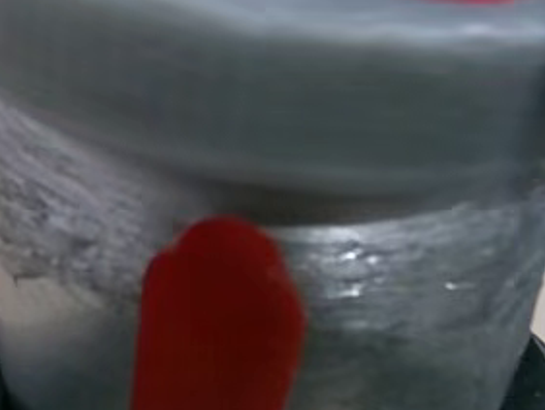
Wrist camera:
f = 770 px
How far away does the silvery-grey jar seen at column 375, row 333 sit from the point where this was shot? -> 5.6 cm
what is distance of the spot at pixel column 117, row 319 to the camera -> 5.5 cm
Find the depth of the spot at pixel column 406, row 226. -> 5.6 cm
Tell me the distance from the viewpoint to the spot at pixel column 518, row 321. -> 6.4 cm
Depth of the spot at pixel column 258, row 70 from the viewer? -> 5.3 cm
